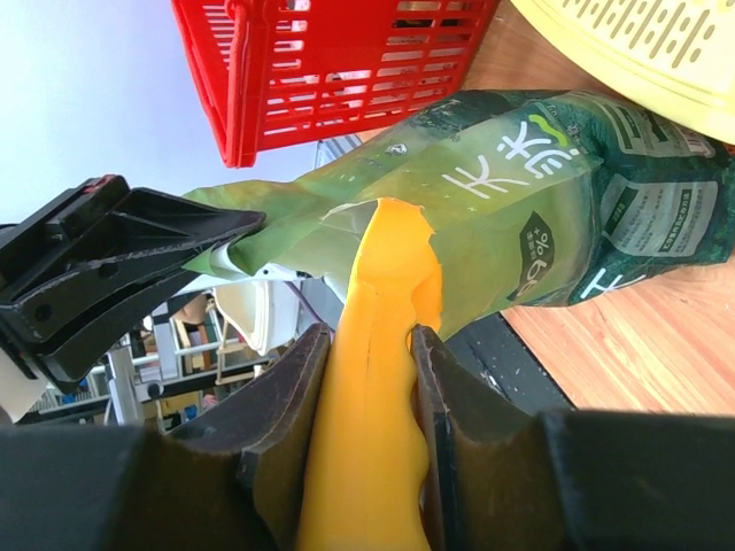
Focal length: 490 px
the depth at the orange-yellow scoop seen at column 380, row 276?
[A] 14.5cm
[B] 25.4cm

[A]

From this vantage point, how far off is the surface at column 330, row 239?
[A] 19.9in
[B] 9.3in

[B]

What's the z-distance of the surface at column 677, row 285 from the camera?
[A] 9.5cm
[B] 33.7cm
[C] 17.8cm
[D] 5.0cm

[B]

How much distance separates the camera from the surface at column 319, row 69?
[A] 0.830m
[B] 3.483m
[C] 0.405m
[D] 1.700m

[C]

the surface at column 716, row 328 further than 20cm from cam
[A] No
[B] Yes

[B]

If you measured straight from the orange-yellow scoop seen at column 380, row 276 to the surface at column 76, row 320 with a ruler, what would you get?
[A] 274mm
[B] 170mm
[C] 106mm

[B]

